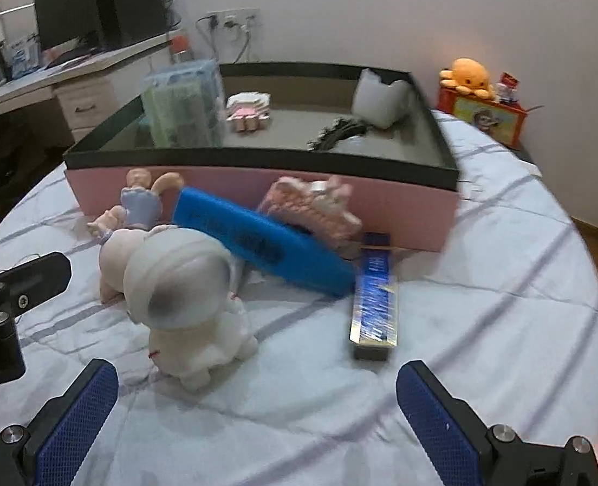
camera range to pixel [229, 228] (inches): 6.7
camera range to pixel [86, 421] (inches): 2.8
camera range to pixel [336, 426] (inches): 5.1
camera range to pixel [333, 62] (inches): 48.4
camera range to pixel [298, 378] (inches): 5.7
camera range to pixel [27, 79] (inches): 43.8
